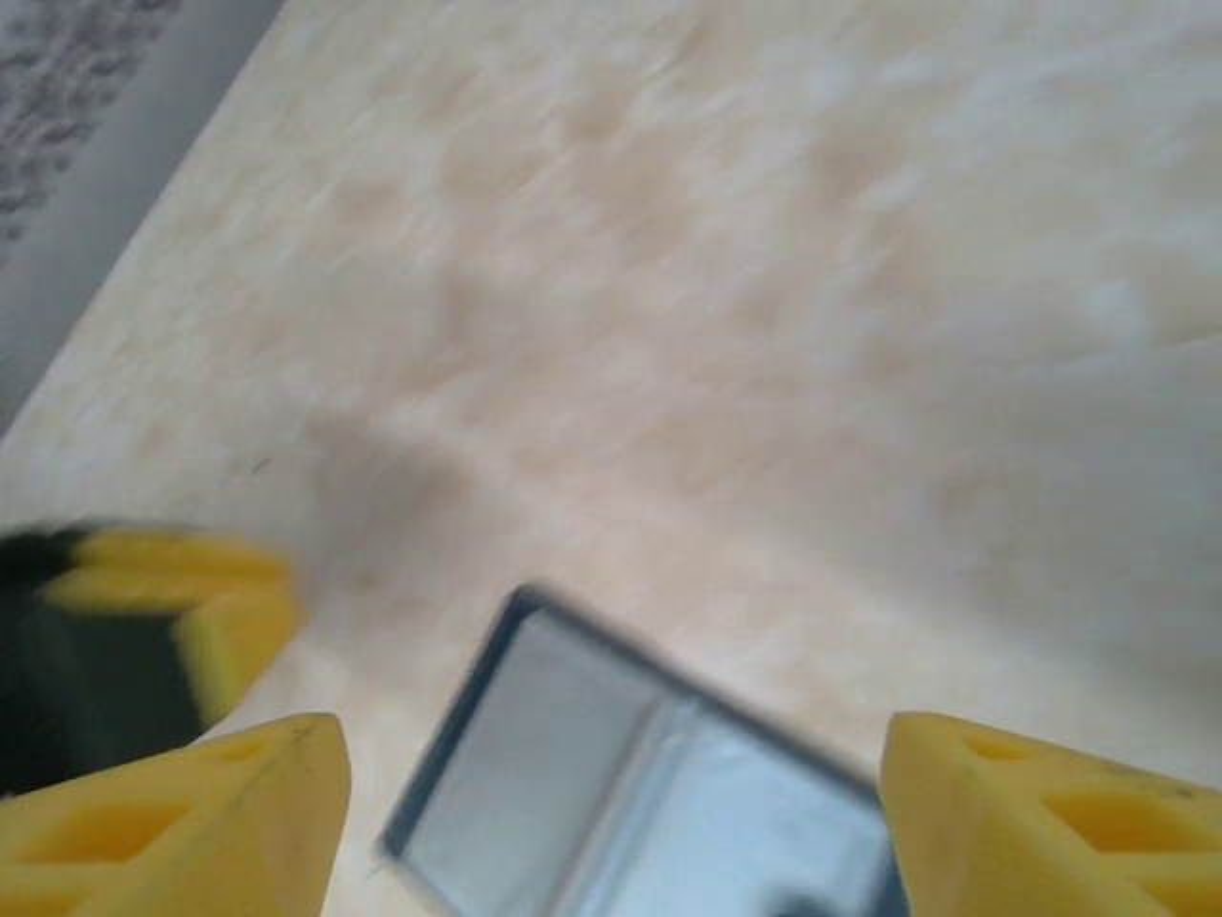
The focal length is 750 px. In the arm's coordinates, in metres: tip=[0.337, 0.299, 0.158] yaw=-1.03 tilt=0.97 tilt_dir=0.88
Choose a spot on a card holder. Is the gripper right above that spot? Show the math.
Card holder: pixel (631, 805)
Going straight down, the gripper lands at: (835, 788)
Offset right in the picture ≈ -0.061 m
Offset up in the picture ≈ -0.003 m
Picture right, in the arm's axes = (cos(yaw), sin(yaw)) = (cos(-1.03), sin(-1.03)) = (0.515, -0.857)
Picture up, in the arm's axes = (-sin(yaw), cos(yaw)) = (0.857, 0.515)
Move = offset right × picture right + offset up × picture up = -0.061 × (0.515, -0.857) + (-0.003) × (0.857, 0.515) = (-0.034, 0.051) m
New position = tip + move = (0.337, 0.299) + (-0.034, 0.051) = (0.303, 0.350) m
Distance to move = √((-0.034)² + 0.051²) = 0.061 m
Lined up (within 0.02 m)? 0.061 ≥ 0.02, so no
